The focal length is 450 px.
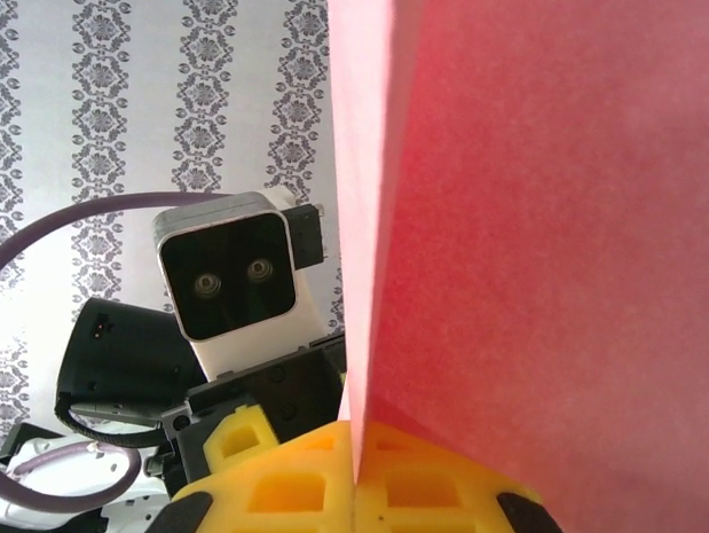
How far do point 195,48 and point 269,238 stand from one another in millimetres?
539

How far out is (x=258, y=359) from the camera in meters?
0.17

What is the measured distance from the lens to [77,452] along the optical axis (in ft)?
1.15

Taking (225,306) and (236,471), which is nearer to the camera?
(236,471)

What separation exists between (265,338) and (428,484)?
104 mm

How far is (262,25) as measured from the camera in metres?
0.59

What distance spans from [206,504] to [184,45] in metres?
0.64

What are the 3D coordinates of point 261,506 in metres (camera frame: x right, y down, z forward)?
(-0.014, 0.036, 0.067)

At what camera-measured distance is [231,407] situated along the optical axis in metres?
0.15

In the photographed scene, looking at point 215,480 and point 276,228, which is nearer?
point 215,480

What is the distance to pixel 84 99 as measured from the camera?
565mm

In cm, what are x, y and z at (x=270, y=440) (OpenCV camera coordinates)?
(-2.6, 5.4, 13.7)

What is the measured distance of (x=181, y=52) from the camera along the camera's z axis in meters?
0.58

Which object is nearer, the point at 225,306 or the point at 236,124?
the point at 225,306

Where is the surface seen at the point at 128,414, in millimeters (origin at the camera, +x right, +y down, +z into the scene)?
(-106, 69, 209)

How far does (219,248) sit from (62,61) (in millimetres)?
576

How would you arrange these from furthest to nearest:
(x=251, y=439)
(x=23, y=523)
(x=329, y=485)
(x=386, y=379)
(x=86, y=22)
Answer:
(x=86, y=22) → (x=23, y=523) → (x=251, y=439) → (x=386, y=379) → (x=329, y=485)

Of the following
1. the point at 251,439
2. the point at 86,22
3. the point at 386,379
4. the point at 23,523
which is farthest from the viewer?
the point at 86,22

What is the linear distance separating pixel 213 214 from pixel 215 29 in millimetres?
537

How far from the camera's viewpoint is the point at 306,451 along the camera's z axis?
7.6cm

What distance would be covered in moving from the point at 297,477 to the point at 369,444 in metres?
0.01

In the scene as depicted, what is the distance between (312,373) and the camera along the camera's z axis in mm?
165

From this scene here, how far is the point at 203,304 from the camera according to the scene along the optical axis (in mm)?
146
